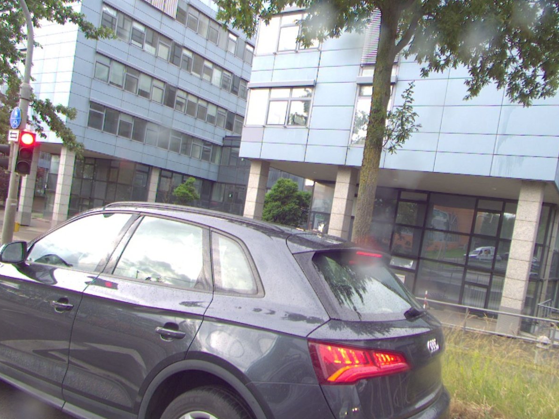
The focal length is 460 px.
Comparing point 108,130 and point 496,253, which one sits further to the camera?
point 108,130

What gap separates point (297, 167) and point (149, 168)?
19911mm

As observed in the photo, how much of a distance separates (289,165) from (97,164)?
24283 mm

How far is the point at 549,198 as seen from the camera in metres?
19.1

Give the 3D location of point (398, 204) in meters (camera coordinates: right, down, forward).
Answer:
(6.44, -0.23, 24.88)

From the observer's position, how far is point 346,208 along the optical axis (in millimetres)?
20213

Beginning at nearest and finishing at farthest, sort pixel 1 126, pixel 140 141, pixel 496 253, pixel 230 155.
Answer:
pixel 1 126, pixel 496 253, pixel 140 141, pixel 230 155

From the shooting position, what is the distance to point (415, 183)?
2167 centimetres

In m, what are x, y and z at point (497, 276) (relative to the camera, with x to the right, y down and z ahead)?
(10.43, 3.06, 21.61)

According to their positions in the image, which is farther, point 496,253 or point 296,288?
point 496,253

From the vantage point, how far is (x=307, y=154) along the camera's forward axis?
20.9 metres

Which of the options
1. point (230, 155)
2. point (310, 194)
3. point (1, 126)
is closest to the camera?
point (1, 126)

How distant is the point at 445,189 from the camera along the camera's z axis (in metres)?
21.9

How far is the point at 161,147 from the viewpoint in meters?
39.6

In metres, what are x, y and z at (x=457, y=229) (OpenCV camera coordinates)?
(8.91, 0.97, 22.91)

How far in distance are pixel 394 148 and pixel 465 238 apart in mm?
18236

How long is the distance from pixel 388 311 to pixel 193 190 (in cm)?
3557

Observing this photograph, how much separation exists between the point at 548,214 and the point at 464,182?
21.9 feet

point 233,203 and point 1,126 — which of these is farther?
point 233,203

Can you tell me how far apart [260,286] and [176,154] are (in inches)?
1561

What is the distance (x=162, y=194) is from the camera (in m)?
40.5

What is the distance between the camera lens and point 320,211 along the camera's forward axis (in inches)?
1156

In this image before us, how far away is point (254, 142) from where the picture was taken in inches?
899
